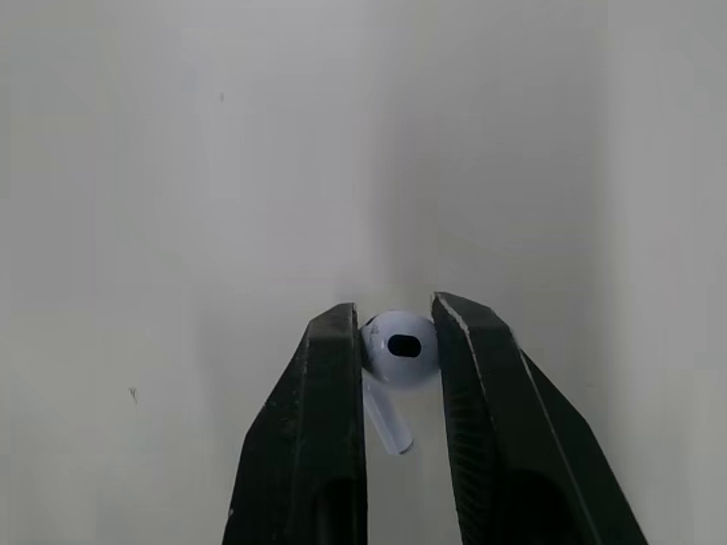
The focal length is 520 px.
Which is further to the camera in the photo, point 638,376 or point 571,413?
point 638,376

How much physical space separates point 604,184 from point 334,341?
0.068m

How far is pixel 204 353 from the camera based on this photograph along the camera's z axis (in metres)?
0.118

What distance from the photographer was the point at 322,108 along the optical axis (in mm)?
107

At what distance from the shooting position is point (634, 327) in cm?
11.4

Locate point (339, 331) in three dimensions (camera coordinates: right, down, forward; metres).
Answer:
(-0.004, 0.009, 0.082)

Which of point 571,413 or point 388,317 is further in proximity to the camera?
point 388,317

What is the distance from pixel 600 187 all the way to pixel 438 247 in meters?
0.036

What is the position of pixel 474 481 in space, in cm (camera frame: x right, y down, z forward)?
(1.5, 2.8, 7.1)

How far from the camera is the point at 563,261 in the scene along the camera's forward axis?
111mm

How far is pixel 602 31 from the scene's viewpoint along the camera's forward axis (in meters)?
0.102

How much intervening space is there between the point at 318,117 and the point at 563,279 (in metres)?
0.062

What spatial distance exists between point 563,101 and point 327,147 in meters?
0.049

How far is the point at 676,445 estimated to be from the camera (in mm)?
117

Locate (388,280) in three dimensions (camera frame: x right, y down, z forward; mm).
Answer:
(5, 2, 113)

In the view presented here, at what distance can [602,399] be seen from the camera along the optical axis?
0.116 meters

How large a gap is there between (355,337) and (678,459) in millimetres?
87

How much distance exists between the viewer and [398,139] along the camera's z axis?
0.352ft

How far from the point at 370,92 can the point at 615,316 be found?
0.233ft

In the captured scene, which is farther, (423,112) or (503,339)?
(423,112)

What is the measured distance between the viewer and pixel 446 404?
0.087 meters
